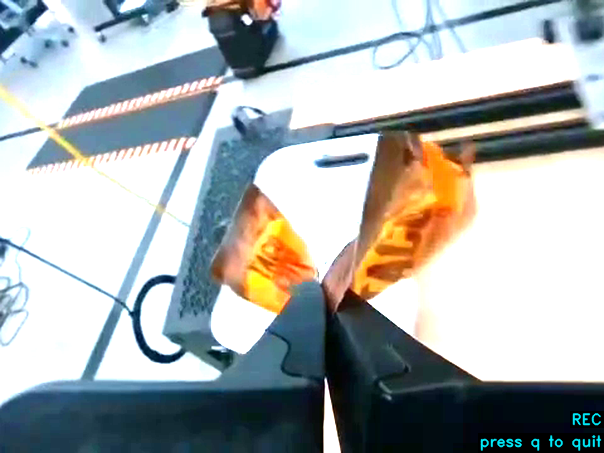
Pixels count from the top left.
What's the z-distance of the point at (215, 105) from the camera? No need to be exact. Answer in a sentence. I'd say 2.3 meters.
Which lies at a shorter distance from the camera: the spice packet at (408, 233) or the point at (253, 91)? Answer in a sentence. The spice packet at (408, 233) sits closer.
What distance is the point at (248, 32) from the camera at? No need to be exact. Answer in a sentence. The camera is 2.2 meters from the point at (248, 32).
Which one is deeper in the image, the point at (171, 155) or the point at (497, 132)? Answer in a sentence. That would be the point at (171, 155).
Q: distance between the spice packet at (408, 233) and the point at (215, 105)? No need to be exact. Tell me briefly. Estimated: 2.3 meters.
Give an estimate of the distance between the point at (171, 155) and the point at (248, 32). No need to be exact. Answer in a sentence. The distance is about 0.8 meters.
